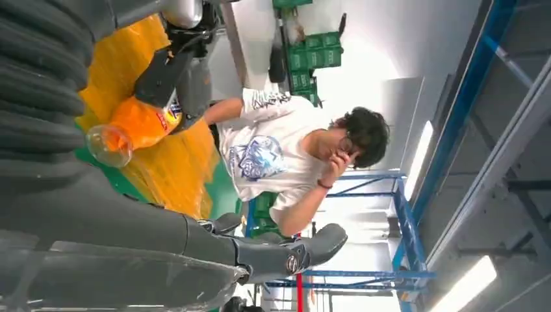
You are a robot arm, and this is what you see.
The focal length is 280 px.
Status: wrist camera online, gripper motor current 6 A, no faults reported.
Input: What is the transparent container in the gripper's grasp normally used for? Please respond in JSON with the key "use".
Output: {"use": "holding liquids such as drinks"}
Input: Where along the depth axis is the held bottle near (134, 127), counting from the camera in inches?
Output: Maybe 17 inches.
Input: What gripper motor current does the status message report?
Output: The status message reports a gripper motor current of 6 A.
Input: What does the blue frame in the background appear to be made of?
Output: Painted metal
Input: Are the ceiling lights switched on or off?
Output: The ceiling lights are switched on.
